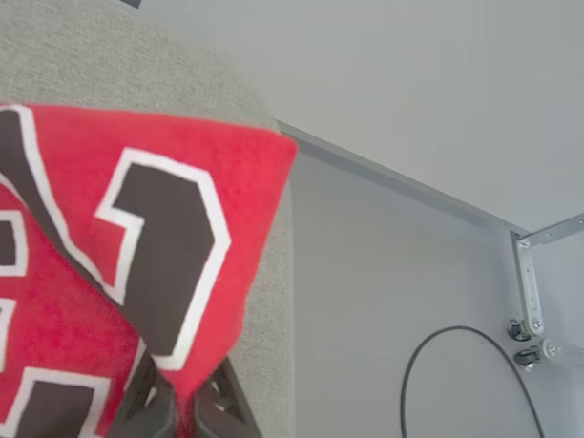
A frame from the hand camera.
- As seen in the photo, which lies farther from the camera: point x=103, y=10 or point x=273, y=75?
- point x=273, y=75
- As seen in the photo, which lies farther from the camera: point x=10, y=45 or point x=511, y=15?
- point x=511, y=15
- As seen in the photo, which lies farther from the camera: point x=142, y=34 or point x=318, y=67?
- point x=318, y=67
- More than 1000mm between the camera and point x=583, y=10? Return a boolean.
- false
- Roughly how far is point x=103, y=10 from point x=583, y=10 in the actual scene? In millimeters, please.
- 577mm
